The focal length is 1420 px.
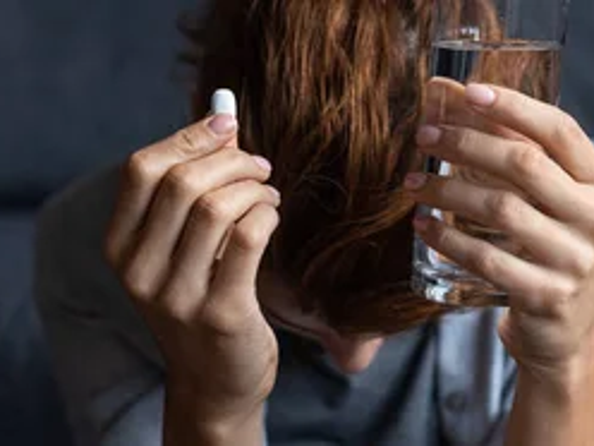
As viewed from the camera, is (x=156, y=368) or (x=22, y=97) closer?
(x=156, y=368)

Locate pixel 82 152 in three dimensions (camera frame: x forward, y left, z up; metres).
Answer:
(1.74, 0.26, 0.09)

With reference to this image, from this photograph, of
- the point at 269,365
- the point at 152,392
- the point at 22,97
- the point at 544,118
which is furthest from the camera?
the point at 22,97

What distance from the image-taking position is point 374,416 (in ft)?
3.60

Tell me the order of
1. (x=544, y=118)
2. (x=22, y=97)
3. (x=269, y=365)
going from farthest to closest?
(x=22, y=97) → (x=269, y=365) → (x=544, y=118)

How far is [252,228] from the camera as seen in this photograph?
73 cm

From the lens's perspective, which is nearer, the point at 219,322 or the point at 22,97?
the point at 219,322

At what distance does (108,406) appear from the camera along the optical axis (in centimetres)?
104

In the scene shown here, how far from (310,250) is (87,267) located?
12.9 inches

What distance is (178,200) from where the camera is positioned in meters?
0.74

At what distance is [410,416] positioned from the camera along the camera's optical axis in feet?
3.54

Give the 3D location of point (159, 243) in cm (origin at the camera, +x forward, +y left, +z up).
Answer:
(76, 7, -1)

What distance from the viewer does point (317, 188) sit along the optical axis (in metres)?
0.80

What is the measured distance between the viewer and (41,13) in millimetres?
1754

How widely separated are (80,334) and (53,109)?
70cm

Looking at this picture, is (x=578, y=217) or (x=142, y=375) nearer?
(x=578, y=217)

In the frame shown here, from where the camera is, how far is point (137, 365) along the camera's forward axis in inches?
41.6

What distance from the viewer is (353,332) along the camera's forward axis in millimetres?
869

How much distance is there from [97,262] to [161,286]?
1.06 ft

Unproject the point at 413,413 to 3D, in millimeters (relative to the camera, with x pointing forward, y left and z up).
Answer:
(1076, -88, -145)

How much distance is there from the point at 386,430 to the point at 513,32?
18.2 inches

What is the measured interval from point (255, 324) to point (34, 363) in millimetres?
602

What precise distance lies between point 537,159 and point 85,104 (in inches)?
43.7
